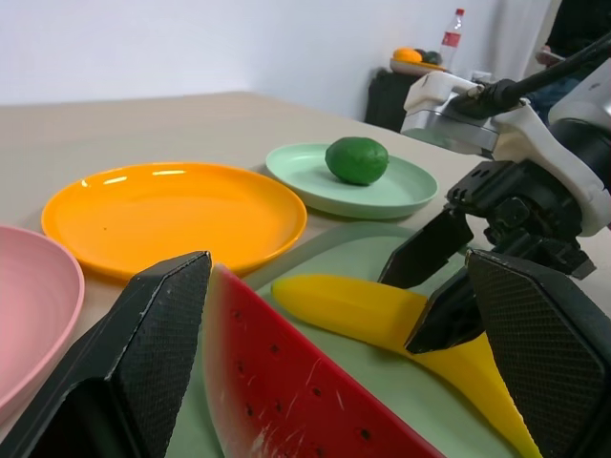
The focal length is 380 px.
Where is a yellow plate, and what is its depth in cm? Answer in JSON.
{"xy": [124, 224], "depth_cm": 30.5}
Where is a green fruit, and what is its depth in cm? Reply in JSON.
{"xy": [357, 159], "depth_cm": 40.6}
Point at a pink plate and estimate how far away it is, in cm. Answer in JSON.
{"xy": [41, 276], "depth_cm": 21.6}
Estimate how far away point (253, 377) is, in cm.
12.7
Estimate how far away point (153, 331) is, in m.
0.067
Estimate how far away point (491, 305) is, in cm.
9.2
